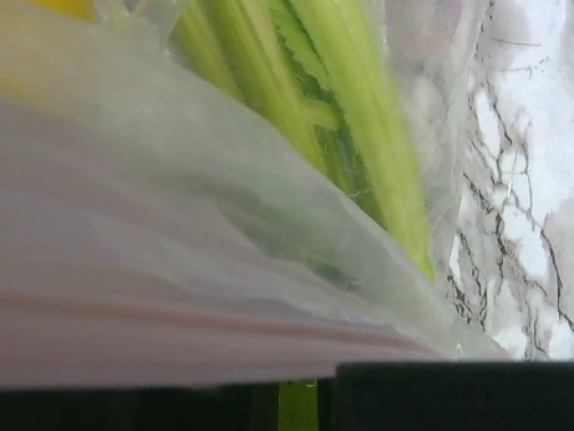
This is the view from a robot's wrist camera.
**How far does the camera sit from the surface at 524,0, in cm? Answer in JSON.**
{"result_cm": 16.9}

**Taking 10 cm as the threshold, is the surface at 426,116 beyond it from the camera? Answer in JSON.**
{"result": true}

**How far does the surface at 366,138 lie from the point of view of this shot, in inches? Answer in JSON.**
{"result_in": 6.1}

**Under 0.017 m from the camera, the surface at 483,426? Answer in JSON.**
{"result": false}

